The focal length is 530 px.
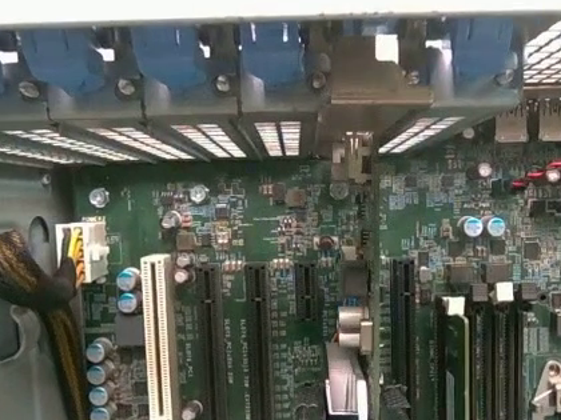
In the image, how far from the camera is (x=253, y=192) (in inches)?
8.83

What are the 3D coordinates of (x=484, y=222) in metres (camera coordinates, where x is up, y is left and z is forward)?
(-0.005, -0.087, 0.219)

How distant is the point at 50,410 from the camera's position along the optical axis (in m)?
0.21

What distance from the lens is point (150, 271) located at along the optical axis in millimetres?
210

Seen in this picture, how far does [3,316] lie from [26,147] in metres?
0.06

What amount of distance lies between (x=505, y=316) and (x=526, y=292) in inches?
0.71

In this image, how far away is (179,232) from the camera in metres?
0.23

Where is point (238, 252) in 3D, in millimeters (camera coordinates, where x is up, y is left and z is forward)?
(-18, 18, 224)

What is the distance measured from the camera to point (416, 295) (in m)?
0.22

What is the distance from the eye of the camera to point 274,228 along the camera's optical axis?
224mm

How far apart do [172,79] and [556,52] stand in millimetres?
110

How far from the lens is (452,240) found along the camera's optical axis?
22.1 cm

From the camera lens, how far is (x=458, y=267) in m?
0.22

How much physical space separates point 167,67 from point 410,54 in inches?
2.00

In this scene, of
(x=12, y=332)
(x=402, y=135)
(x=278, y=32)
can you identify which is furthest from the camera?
(x=12, y=332)

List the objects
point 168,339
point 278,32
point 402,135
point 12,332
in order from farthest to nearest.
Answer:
1. point 168,339
2. point 12,332
3. point 402,135
4. point 278,32

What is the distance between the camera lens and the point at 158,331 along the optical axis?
21.3cm

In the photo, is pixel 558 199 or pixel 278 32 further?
pixel 558 199

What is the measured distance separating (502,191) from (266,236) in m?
0.10

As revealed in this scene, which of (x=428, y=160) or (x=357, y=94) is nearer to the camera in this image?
(x=357, y=94)

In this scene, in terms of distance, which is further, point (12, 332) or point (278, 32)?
point (12, 332)

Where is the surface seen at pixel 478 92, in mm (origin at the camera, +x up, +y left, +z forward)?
(26, -44, 114)

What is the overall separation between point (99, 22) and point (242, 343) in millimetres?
170
